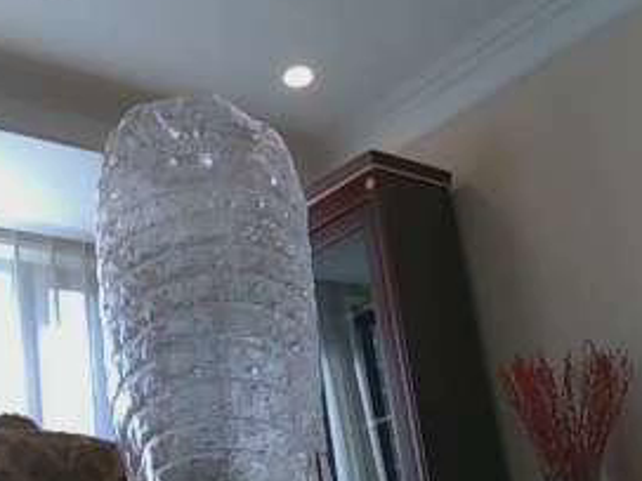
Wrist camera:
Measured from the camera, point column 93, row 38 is 3.17 metres away.
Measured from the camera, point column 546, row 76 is 3.34 metres away.
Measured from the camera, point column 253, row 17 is 3.22 metres away.
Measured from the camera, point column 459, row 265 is 3.40 metres away.
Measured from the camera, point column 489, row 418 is 3.20 metres away.
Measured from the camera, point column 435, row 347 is 3.15 metres away.
